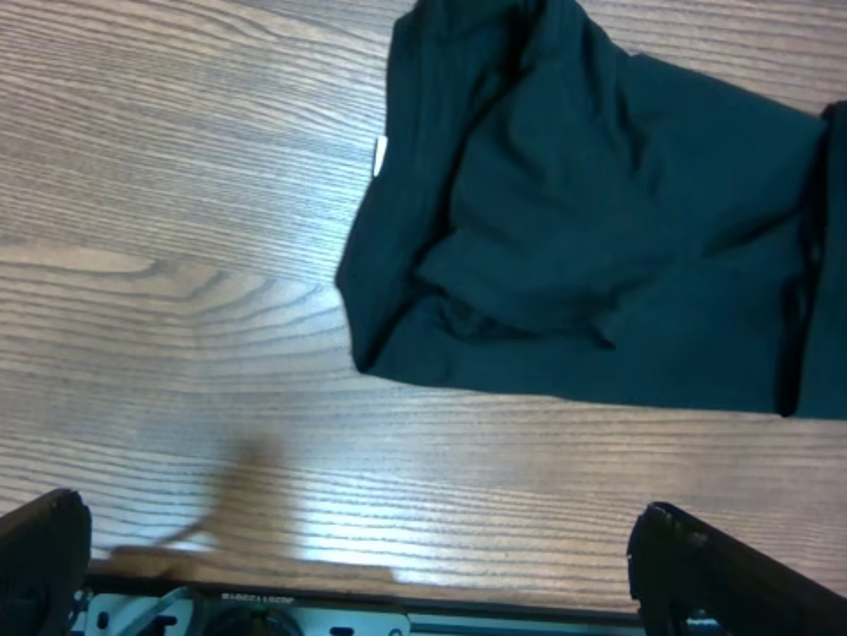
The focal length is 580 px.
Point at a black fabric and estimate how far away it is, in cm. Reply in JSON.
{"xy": [637, 237], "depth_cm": 38.4}
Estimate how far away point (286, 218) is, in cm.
36.4
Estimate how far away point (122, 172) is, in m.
0.347
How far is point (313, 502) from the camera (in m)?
0.384
